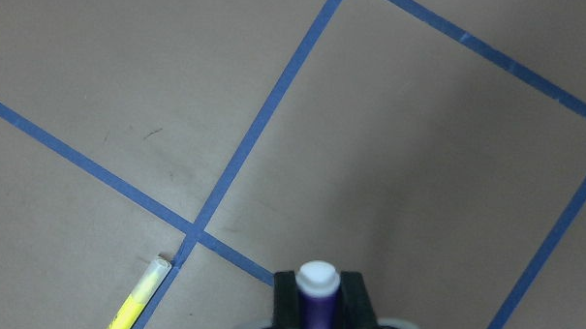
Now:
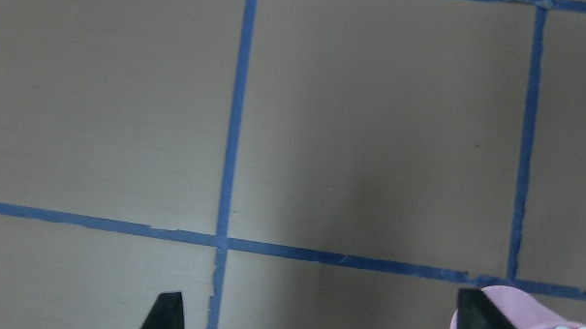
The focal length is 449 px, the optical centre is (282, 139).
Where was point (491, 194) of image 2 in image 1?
out of view
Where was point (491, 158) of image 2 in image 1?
out of view
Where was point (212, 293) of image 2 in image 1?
out of view
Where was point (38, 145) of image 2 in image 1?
[308, 214]
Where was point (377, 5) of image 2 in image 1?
out of view
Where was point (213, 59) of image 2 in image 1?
[535, 209]
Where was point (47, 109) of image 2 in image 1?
[334, 181]
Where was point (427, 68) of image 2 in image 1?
out of view
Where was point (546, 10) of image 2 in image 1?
out of view
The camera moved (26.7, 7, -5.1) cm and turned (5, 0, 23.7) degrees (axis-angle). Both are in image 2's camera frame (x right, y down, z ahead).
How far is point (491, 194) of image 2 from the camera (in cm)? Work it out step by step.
In image 1: out of view, so can't triangulate
Depth ≈ 37.4 cm
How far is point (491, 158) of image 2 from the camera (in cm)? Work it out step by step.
In image 1: out of view, so can't triangulate
Depth ≈ 37.5 cm
